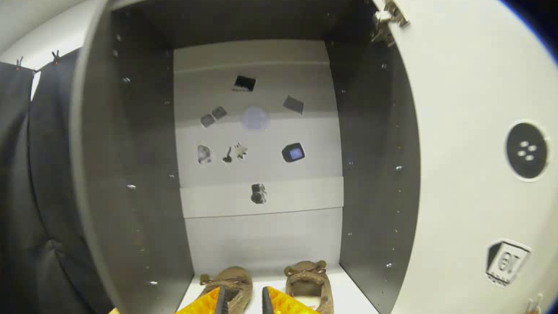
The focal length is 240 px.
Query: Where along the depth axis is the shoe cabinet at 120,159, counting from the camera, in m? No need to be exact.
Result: 0.23 meters
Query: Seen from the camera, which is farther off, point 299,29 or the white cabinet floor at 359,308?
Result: point 299,29
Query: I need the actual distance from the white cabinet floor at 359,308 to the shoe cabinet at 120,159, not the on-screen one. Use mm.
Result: 448 millimeters
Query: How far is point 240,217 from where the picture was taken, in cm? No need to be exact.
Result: 46 centimeters
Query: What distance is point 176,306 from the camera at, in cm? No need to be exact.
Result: 30 centimeters
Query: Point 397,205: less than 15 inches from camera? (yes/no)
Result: yes
